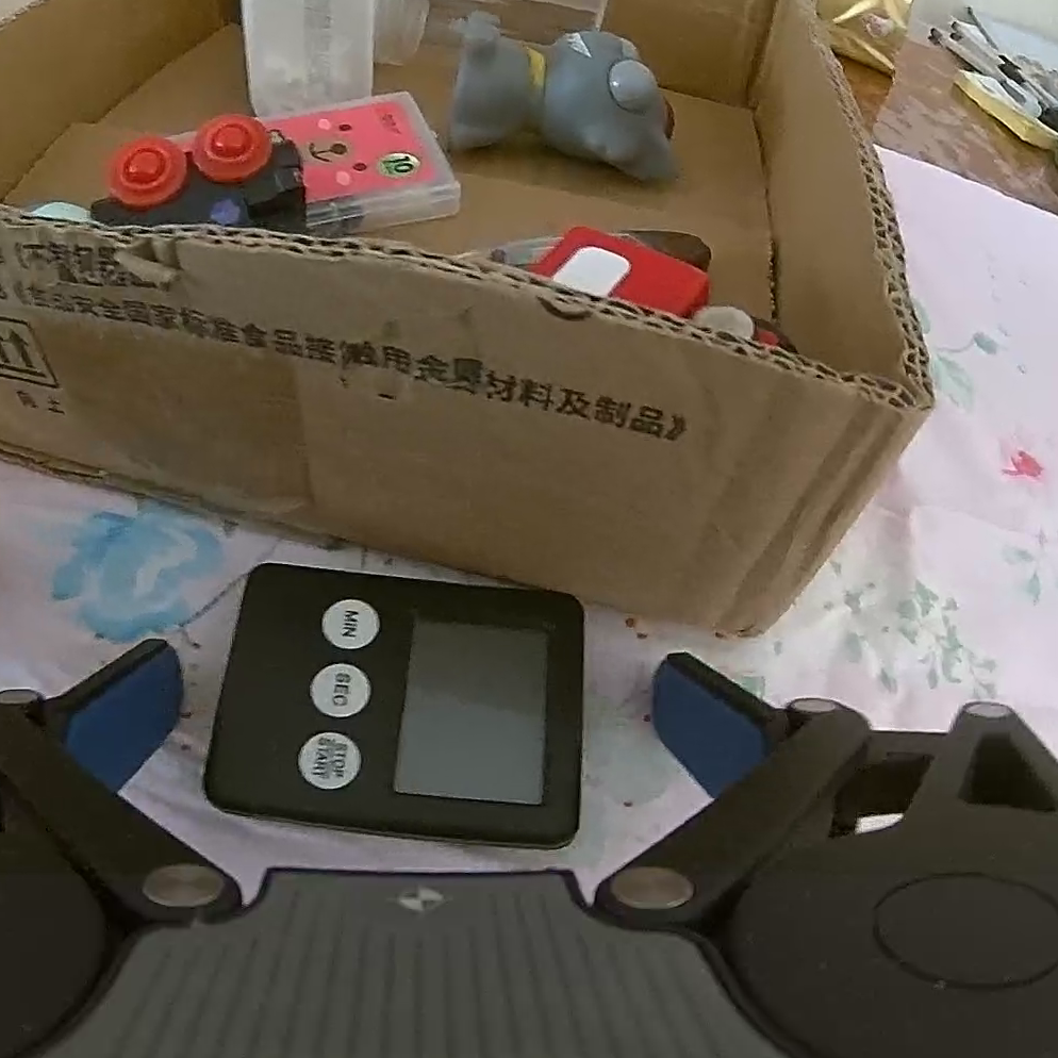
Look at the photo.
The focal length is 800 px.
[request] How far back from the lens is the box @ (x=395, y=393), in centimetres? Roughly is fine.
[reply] 12 centimetres
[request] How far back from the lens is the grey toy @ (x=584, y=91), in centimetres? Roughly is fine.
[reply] 21 centimetres
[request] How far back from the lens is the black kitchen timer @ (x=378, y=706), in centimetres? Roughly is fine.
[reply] 14 centimetres
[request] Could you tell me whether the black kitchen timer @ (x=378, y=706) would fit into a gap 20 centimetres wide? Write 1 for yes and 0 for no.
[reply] 1
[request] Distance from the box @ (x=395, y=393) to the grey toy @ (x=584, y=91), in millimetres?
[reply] 145 millimetres
